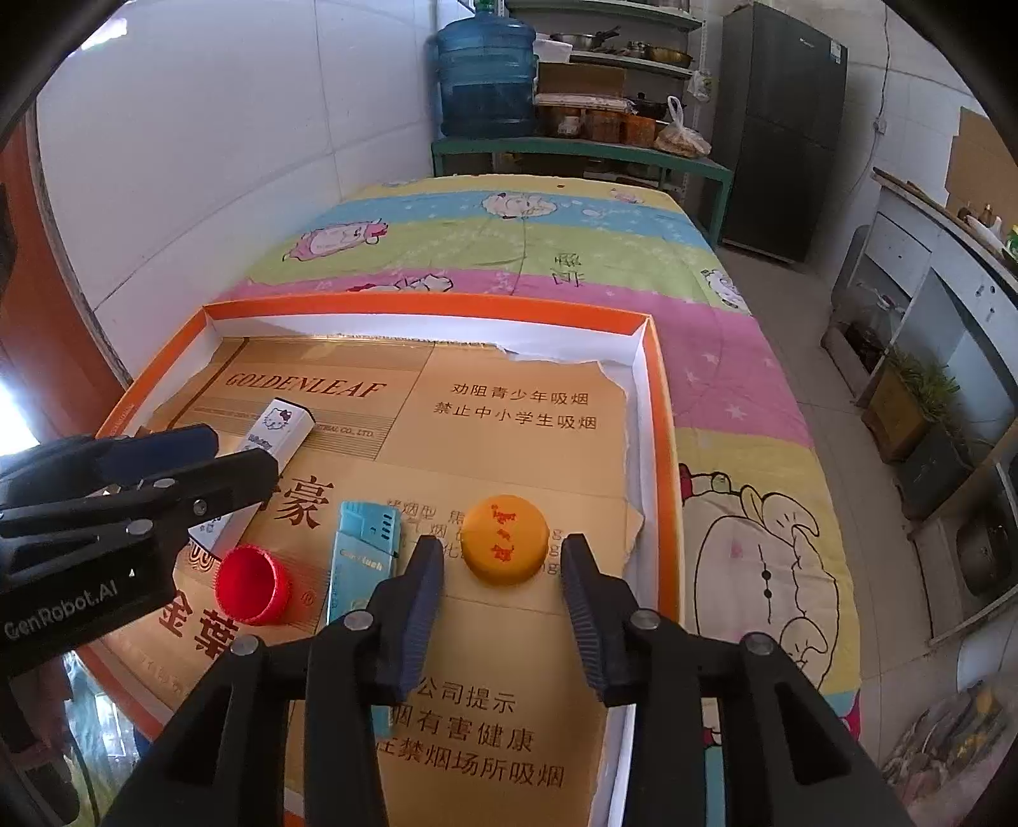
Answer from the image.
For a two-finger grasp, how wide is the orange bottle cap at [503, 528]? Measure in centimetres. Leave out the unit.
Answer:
2.9
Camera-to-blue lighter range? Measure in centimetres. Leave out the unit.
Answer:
12.2
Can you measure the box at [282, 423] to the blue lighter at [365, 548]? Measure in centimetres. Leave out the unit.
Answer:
7.5
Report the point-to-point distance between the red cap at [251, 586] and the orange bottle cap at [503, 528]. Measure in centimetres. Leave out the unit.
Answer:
10.0
